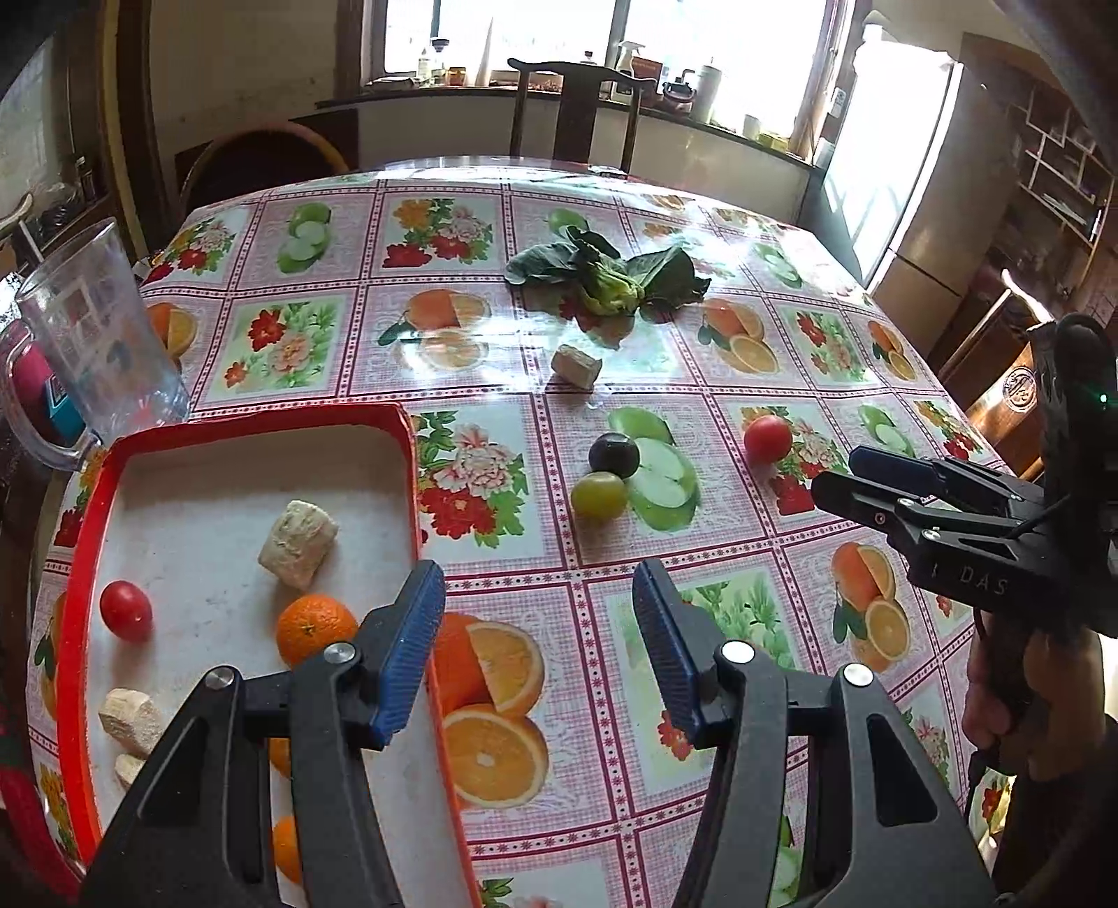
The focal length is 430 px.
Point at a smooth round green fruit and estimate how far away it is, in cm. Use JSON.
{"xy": [599, 496], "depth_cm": 20.5}
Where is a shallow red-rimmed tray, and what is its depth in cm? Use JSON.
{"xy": [184, 502], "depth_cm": 18.3}
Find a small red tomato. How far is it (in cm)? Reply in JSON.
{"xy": [770, 433], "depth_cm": 24.3}
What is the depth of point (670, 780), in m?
0.14
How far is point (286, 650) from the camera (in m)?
0.13
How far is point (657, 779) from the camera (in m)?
0.14
